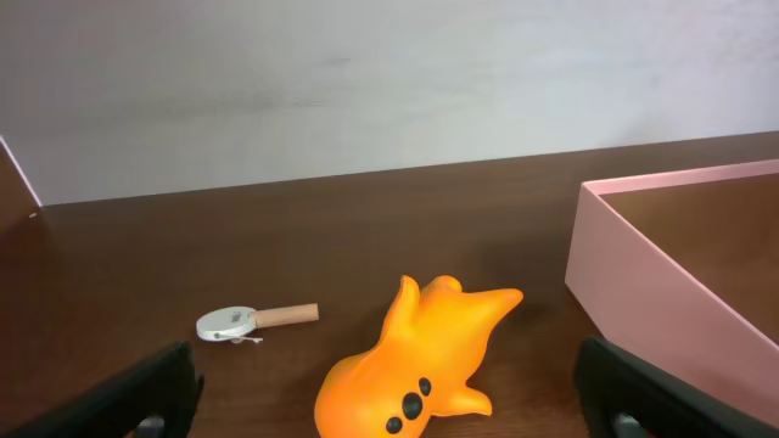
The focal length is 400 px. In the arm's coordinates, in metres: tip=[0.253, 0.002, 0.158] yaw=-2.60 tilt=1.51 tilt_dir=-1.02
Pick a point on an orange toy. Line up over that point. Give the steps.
Orange toy: pixel (393, 385)
Spot straight below the gripper: below the picture
Gap right in the picture ≈ -0.008 m
Gap up in the picture ≈ 0.076 m
Picture right, in the arm's axes = (cos(yaw), sin(yaw)) = (cos(-2.60), sin(-2.60)) = (-0.857, -0.516)
Picture up, in the arm's axes = (-sin(yaw), cos(yaw)) = (0.516, -0.857)
Move = gap right * picture right + gap up * picture up = -0.008 * (-0.857, -0.516) + 0.076 * (0.516, -0.857) = (0.046, -0.061) m
Target = tip + move = (0.253, 0.002) + (0.046, -0.061) = (0.299, -0.059) m
Length of the move = sqrt(0.046^2 + (-0.061)^2) = 0.076 m
Already lined up (within 0.02 m)? 0.076 >= 0.02, so no
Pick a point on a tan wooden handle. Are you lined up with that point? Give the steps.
Tan wooden handle: pixel (298, 314)
Spot straight below the gripper: below the picture
Gap right in the picture ≈ -0.094 m
Gap up in the picture ≈ 0.189 m
Picture right, in the arm's axes = (cos(yaw), sin(yaw)) = (cos(-2.60), sin(-2.60)) = (-0.857, -0.516)
Picture up, in the arm's axes = (-sin(yaw), cos(yaw)) = (0.516, -0.857)
Move = gap right * picture right + gap up * picture up = -0.094 * (-0.857, -0.516) + 0.189 * (0.516, -0.857) = (0.178, -0.113) m
Target = tip + move = (0.253, 0.002) + (0.178, -0.113) = (0.431, -0.111) m
Length of the move = sqrt(0.178^2 + (-0.113)^2) = 0.211 m
Lined up (within 0.02 m)? 0.211 >= 0.02, so no
